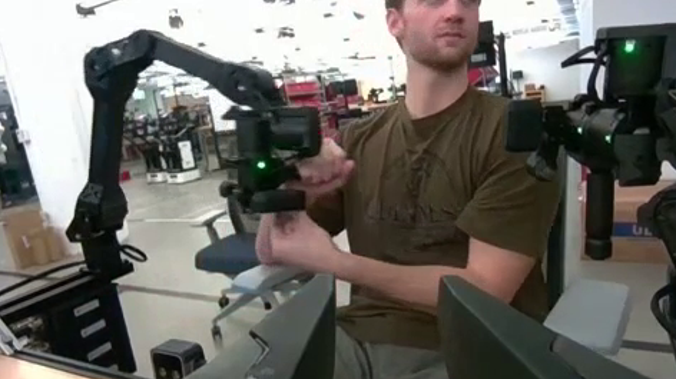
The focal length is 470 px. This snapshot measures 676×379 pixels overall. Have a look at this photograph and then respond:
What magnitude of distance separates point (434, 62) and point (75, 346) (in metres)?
0.711

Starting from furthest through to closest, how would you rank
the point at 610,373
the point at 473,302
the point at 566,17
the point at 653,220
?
1. the point at 566,17
2. the point at 653,220
3. the point at 473,302
4. the point at 610,373

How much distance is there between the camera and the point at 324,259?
543mm

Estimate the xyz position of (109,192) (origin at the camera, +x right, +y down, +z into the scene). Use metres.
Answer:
(-0.383, 0.005, 0.781)

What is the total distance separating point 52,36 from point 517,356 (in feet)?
13.364

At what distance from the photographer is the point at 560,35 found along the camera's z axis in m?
4.085

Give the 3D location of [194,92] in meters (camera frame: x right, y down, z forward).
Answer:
(-1.333, -0.898, 4.360)

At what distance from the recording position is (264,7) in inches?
166.96

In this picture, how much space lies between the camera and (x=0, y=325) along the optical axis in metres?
0.600

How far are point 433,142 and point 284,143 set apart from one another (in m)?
0.241

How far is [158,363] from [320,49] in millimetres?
4138

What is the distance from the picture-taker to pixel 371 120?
0.726m

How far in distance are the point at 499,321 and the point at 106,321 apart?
2.840 feet

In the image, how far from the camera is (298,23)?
4.271m

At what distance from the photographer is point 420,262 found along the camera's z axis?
64.6 cm

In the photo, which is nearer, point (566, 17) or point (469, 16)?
point (469, 16)

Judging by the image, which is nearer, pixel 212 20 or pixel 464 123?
pixel 464 123

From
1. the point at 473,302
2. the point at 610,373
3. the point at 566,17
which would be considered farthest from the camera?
the point at 566,17

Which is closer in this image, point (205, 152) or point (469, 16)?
point (469, 16)

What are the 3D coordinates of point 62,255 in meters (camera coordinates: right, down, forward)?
(-2.106, 0.505, 3.526)

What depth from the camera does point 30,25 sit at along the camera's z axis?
332.9cm

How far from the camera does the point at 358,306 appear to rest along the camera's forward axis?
2.280ft
